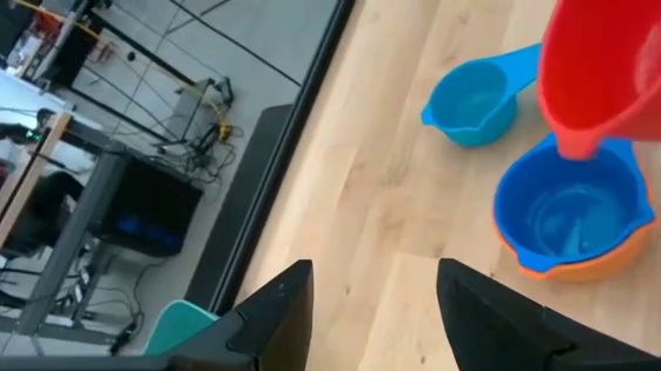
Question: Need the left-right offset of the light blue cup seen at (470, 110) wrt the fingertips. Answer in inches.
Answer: 4.4 inches right

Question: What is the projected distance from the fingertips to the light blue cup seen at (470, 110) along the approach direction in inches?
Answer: 10.8 inches

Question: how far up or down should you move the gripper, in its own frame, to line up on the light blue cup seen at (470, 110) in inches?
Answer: 1.1 inches up

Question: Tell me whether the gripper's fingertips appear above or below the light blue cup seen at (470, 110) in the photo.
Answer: below

